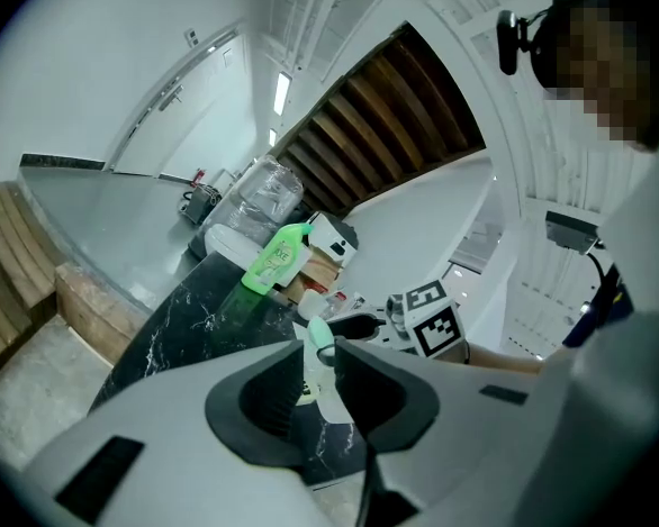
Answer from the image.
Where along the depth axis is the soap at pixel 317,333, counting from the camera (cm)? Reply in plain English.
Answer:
Maybe 22.6 centimetres.
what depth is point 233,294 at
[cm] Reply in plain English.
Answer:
It's 34.4 centimetres away.
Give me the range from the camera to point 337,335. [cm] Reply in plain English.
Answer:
28.6 centimetres, roughly.
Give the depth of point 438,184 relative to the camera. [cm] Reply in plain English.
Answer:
The camera is 155.0 centimetres from point 438,184.
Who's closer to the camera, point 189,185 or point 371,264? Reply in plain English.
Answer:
It looks like point 371,264 is nearer.
